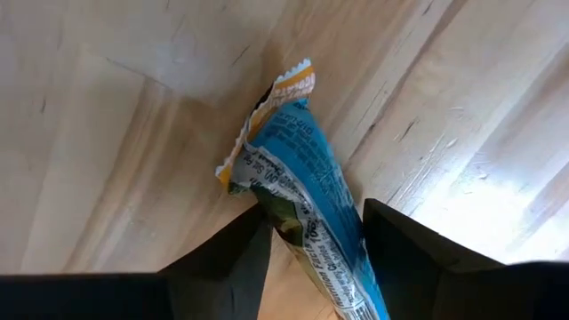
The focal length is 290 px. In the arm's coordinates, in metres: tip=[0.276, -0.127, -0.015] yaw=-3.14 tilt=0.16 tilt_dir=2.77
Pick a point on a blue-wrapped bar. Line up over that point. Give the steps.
Blue-wrapped bar: pixel (298, 178)
Going straight down, the gripper lands at: (316, 208)
Gap right in the image ~ -0.011 m
Gap up in the image ~ 0.025 m
Image right, in the arm's axes = (cos(yaw), sin(yaw)) = (cos(-3.14), sin(-3.14)) = (-1.000, -0.002)
Image up, in the arm's axes = (-sin(yaw), cos(yaw)) = (0.002, -1.000)
Move = gap right * image right + gap up * image up = -0.011 * (-1.000, -0.002) + 0.025 * (0.002, -1.000) = (0.011, -0.025) m
New position = tip + move = (0.276, -0.127) + (0.011, -0.025) = (0.287, -0.152) m
Distance to move = sqrt(0.011**2 + (-0.025)**2) = 0.027 m
Lined up already (within 0.02 m)? 0.027 >= 0.02, so no
